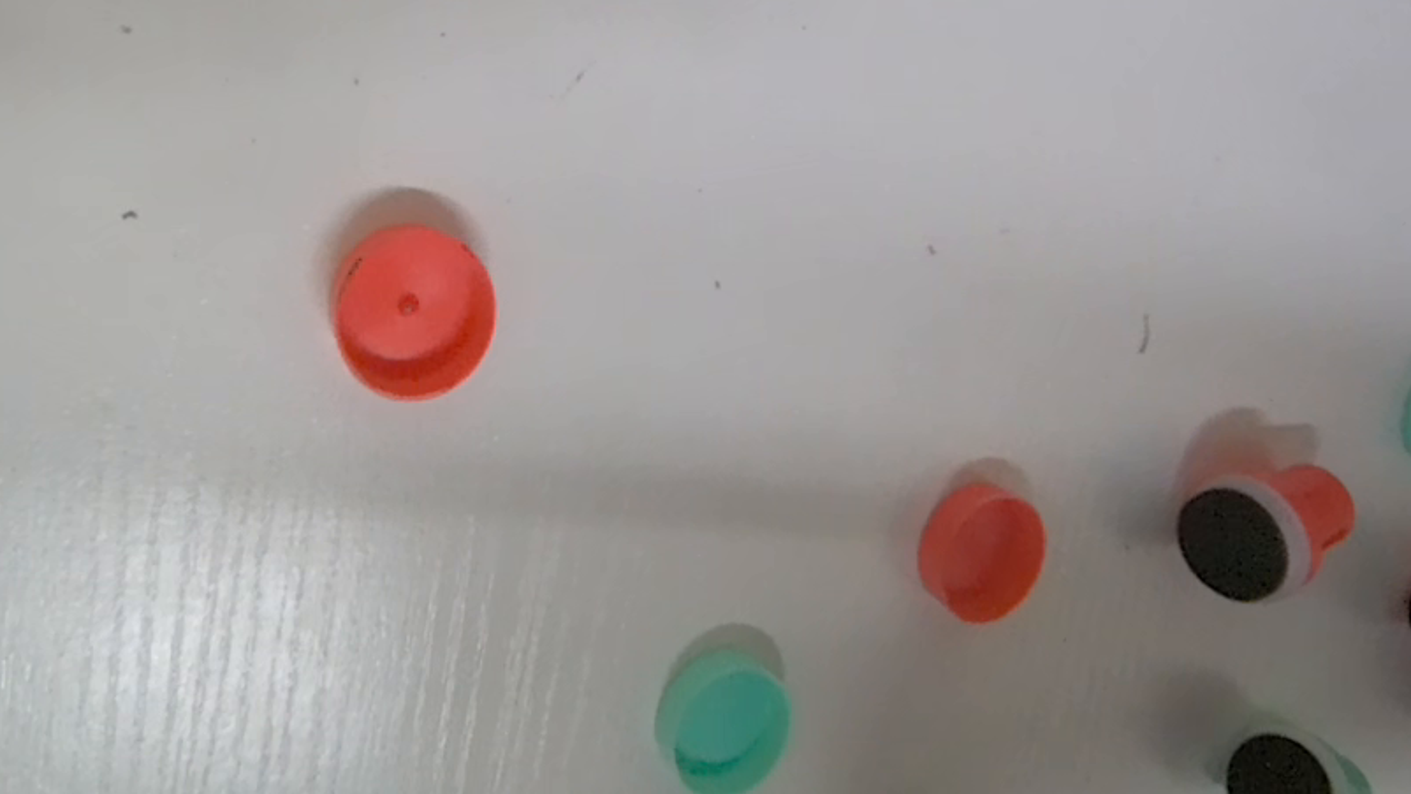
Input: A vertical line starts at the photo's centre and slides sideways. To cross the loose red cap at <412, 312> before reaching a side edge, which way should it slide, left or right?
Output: left
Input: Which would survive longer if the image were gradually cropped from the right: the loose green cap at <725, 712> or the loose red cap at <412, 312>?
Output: the loose red cap
